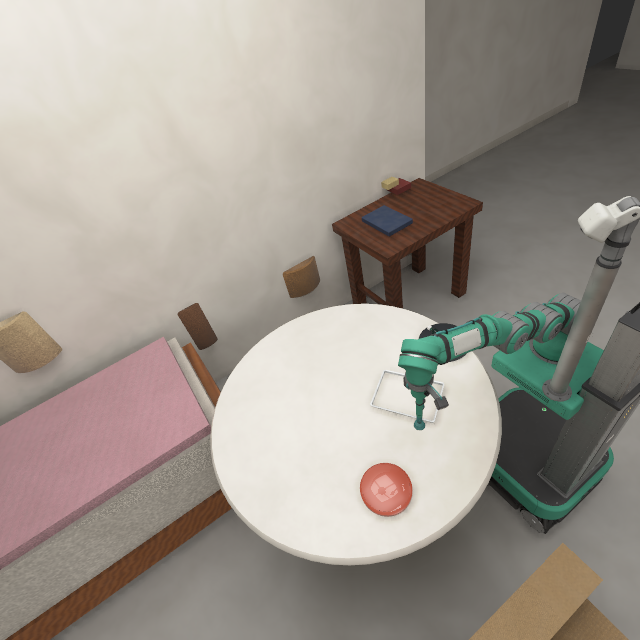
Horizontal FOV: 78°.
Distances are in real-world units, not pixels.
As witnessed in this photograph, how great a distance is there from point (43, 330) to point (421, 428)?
1975mm

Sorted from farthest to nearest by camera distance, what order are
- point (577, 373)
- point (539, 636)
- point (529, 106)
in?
point (529, 106)
point (577, 373)
point (539, 636)

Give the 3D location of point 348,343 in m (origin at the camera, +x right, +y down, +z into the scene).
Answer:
(0.141, 0.116, 1.934)

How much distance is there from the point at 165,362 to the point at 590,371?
1937mm

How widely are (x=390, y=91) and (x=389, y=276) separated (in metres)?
1.151

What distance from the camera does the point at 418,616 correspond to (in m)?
1.728

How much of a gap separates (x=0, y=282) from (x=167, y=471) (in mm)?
1175

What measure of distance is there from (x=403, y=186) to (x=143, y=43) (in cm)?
174.4

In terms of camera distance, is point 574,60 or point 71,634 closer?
point 71,634

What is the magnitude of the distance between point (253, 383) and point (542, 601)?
131.0 centimetres

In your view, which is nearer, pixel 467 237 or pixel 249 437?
pixel 249 437

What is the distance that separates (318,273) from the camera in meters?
2.899

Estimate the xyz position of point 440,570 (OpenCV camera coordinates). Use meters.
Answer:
(0.563, 1.171, 1.832)

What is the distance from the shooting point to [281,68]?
6.625ft

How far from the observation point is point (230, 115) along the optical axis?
6.566 feet

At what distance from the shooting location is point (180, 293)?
2.367 metres

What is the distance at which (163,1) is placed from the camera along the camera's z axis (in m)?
1.628

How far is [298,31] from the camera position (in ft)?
6.472

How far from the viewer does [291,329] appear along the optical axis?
81.83 inches

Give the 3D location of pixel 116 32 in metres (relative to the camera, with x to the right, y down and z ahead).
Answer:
(-0.829, -1.172, 1.597)

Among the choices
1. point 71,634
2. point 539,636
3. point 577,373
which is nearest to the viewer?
point 539,636

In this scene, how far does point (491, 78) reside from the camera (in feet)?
13.463

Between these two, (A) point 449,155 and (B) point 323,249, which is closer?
(B) point 323,249
